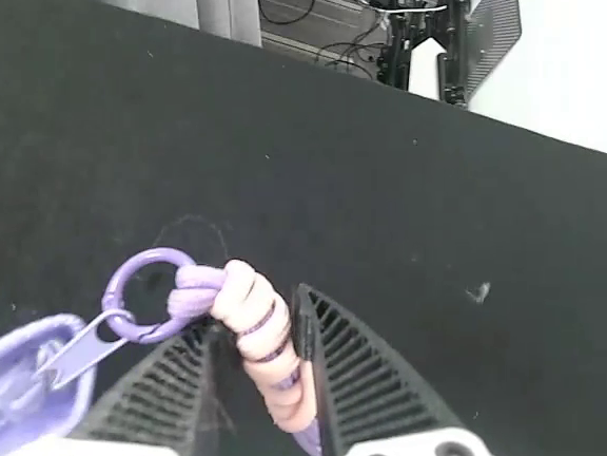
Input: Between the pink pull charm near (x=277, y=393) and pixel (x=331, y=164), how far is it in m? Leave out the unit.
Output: 0.268
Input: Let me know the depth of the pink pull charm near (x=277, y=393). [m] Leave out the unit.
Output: 0.126
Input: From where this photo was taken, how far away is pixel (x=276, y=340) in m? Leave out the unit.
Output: 0.118
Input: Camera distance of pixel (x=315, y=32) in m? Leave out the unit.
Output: 1.685
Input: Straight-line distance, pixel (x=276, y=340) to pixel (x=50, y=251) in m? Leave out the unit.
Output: 0.251
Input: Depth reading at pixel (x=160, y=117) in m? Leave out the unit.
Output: 0.362
